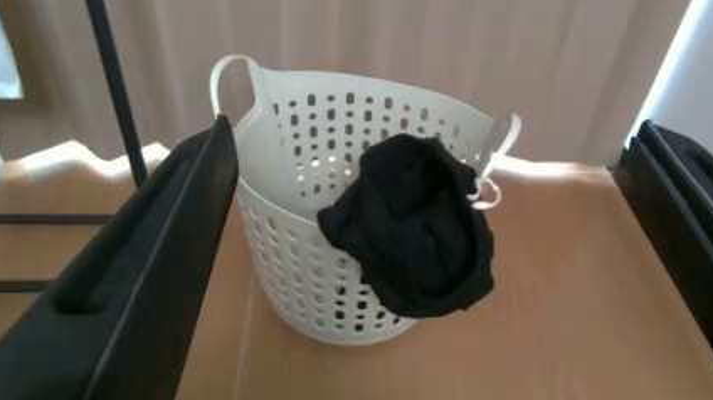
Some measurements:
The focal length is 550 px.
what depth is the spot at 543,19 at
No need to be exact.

1.03 m.

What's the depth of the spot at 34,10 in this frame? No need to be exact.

0.98 m.

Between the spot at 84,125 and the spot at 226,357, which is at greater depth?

The spot at 84,125.

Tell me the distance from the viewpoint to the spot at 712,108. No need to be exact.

0.99 m.

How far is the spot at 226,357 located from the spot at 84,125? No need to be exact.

0.58 m.

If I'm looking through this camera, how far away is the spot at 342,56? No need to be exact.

1.08 m.

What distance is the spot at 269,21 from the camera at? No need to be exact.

1.03 m.

